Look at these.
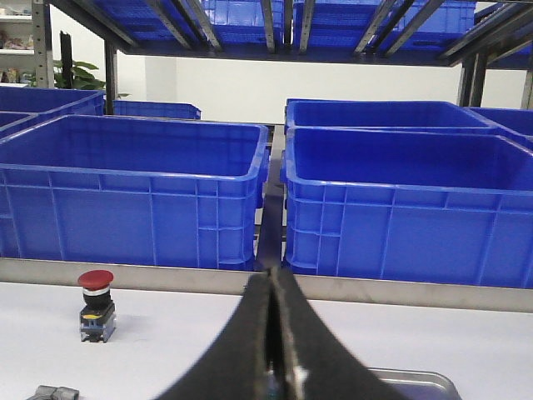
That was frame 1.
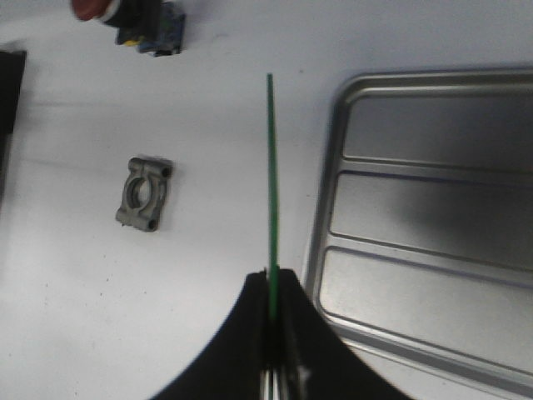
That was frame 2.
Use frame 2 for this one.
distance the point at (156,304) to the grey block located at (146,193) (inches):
3.4
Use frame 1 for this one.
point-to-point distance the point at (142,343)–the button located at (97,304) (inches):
2.7
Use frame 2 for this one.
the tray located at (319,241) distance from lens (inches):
9.4
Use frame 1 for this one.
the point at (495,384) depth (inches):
17.0
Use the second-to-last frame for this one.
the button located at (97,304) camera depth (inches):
18.5
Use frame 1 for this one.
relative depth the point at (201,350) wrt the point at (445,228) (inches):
-3.3
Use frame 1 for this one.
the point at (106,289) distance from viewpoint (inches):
18.6
